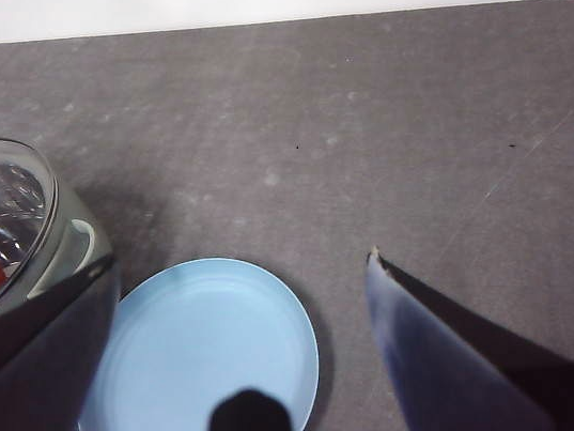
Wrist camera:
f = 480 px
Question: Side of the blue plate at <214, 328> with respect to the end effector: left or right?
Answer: left

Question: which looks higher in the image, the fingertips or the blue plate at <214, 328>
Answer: the fingertips

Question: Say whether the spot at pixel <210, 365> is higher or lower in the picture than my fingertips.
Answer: lower

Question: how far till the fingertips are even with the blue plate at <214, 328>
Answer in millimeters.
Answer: 236

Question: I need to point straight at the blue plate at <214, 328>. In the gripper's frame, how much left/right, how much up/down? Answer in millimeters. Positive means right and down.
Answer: (-25, 213)

